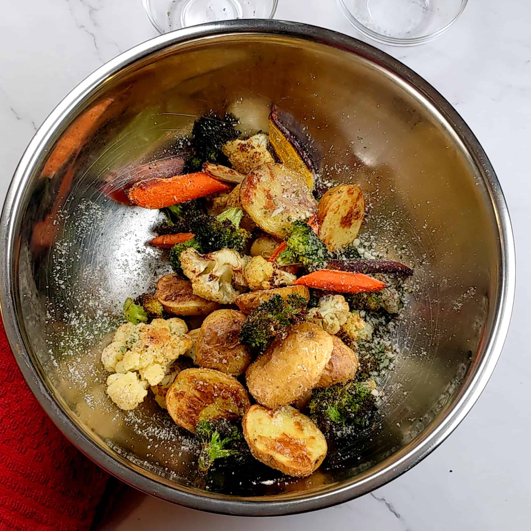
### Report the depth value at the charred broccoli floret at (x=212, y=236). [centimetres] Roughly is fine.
51 centimetres

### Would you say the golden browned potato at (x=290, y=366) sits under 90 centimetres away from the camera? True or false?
True

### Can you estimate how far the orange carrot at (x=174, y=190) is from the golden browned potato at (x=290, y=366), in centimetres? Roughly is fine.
15 centimetres

